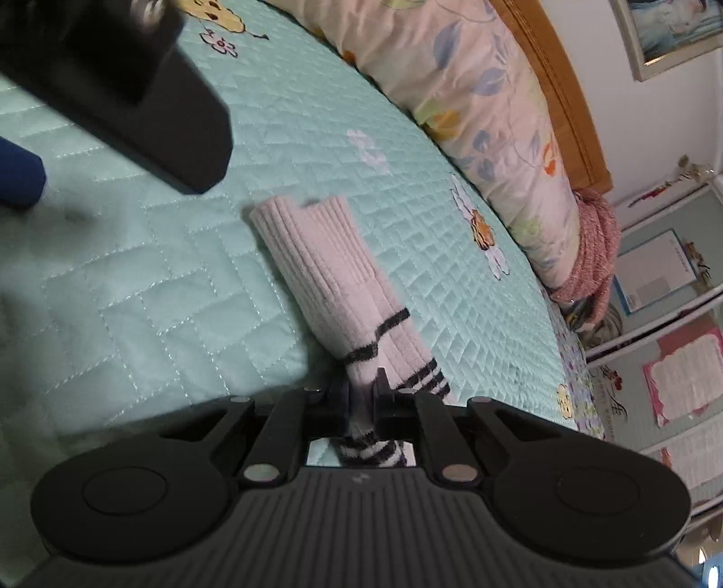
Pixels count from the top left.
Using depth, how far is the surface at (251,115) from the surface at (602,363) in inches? 90.1 inches
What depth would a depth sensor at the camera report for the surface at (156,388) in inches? 3.4 inches
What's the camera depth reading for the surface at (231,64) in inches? 7.0 inches
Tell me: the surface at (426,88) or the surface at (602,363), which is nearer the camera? the surface at (426,88)
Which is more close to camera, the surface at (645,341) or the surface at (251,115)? the surface at (251,115)
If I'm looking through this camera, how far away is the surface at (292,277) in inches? 5.5 inches
